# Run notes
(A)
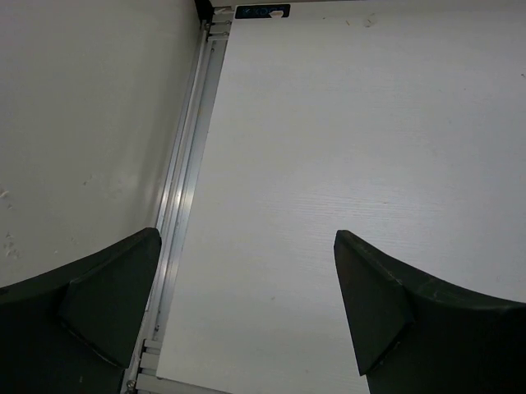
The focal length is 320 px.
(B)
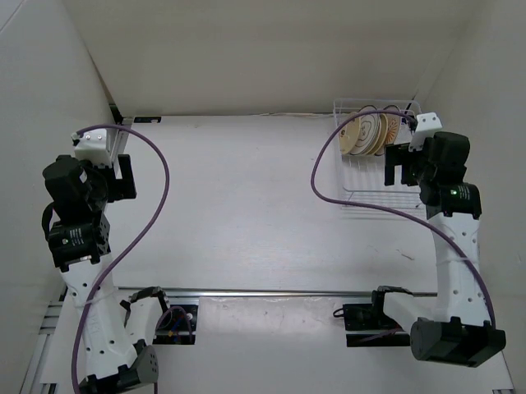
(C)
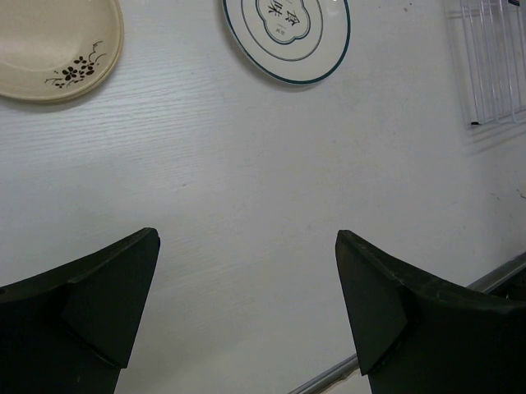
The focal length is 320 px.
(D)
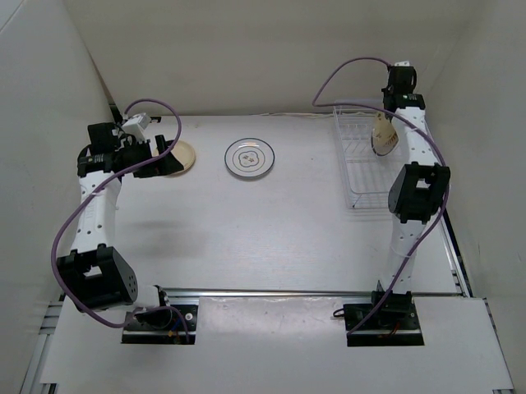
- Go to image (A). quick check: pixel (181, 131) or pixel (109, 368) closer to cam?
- pixel (109, 368)
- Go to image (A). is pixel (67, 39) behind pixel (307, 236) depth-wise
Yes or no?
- no
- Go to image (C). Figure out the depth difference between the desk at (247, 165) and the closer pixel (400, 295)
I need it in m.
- around 0.305 metres
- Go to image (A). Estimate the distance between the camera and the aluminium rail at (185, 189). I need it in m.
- around 0.557 metres
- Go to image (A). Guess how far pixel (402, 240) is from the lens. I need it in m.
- around 0.460 metres
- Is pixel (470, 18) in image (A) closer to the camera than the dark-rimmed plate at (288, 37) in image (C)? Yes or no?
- no
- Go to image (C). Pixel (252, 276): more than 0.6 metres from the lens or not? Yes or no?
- no
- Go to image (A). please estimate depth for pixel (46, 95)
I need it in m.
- around 0.328 metres
